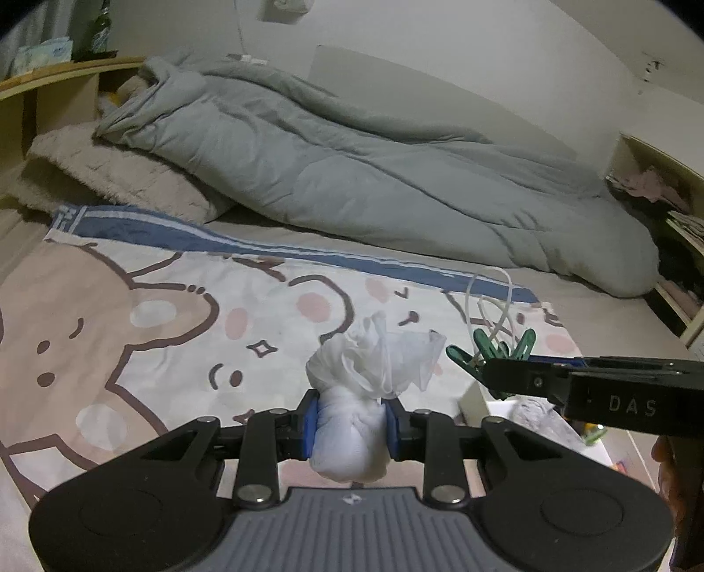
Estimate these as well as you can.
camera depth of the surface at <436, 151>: 82.3 cm
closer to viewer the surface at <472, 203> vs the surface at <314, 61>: the surface at <472, 203>
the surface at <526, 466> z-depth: 6.4 cm
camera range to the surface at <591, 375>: 9.7 cm
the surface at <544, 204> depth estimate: 77.6 cm
